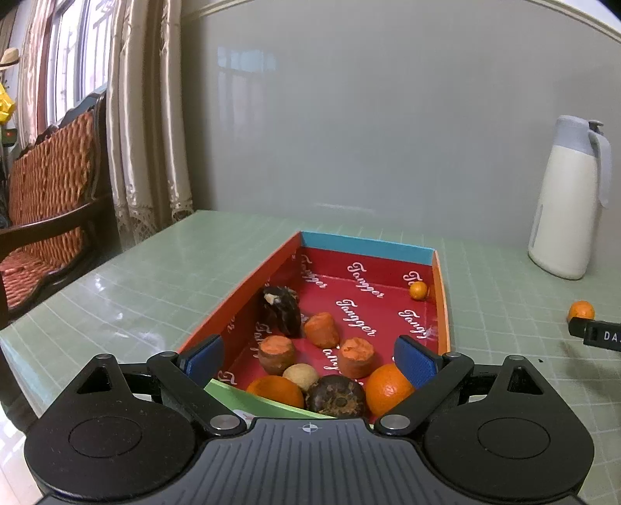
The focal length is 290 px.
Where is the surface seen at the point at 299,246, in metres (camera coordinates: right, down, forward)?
(-0.012, -0.027, 0.348)

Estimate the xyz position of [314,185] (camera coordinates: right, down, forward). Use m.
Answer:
(0.010, -0.170, 0.578)

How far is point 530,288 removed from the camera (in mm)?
324

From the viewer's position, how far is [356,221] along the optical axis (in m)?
0.575

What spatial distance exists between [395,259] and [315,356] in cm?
15.0

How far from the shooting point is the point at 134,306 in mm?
298

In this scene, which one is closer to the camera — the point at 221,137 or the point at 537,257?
the point at 537,257

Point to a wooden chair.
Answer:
(47, 202)

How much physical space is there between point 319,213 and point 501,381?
55.1 cm

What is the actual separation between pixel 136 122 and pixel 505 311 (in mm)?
768

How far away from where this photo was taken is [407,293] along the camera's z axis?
1.067 ft

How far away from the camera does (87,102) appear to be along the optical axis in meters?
0.620

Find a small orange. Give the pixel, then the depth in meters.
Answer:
(418,290), 0.307 meters

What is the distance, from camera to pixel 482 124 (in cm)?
40.3

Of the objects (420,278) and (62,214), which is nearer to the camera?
(420,278)

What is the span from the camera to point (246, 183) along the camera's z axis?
2.084 ft

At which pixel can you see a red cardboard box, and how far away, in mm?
(441, 295), 229 mm

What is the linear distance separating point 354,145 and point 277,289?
379 millimetres

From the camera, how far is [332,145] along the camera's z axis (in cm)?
52.9

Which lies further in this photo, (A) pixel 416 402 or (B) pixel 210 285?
(B) pixel 210 285
